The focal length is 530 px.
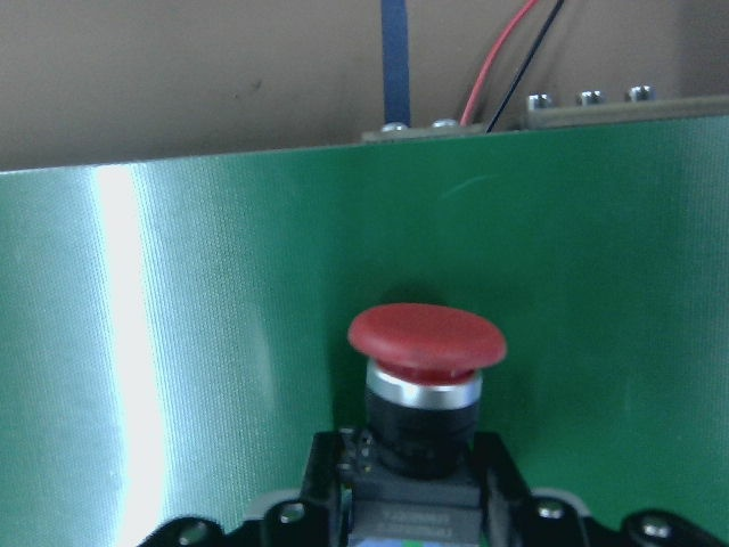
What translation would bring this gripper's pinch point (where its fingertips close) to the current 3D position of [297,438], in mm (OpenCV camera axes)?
(-33, -9, 2)

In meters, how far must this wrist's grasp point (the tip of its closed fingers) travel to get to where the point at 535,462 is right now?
0.040

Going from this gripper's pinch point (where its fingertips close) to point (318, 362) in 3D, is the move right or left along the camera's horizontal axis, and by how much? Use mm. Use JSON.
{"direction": "left", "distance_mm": 27}

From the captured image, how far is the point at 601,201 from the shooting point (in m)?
0.148

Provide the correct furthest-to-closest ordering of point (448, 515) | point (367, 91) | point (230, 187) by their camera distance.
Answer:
point (367, 91) → point (230, 187) → point (448, 515)

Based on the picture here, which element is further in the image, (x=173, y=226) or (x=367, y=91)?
(x=367, y=91)

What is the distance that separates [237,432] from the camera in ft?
0.528

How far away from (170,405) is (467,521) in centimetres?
9.2

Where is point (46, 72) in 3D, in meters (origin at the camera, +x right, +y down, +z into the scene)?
(-0.131, -0.080, 0.211)

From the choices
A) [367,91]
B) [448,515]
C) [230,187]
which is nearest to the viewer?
[448,515]

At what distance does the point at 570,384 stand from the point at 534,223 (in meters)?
0.050

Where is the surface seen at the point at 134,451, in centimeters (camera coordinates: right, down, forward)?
(-7.3, 5.6, 16.2)

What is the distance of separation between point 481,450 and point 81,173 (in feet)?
0.446

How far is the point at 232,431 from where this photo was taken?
161 mm

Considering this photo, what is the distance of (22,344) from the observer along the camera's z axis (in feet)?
0.518

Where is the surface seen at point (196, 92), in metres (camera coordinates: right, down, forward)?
(-0.070, -0.071, 0.211)

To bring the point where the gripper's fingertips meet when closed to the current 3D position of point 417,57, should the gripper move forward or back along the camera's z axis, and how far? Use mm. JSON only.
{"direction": "forward", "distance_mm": 48}

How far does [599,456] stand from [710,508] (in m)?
0.039

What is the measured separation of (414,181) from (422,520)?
3.45 inches

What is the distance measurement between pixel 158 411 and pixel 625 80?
20.9cm

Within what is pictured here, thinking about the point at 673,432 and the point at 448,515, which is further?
the point at 673,432

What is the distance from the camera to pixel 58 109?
0.699 ft

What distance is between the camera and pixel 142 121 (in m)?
0.213

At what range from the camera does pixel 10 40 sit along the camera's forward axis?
0.209 metres

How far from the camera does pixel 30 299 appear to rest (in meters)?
0.156

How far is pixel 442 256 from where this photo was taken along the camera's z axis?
0.152m

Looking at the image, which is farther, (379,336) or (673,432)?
(673,432)
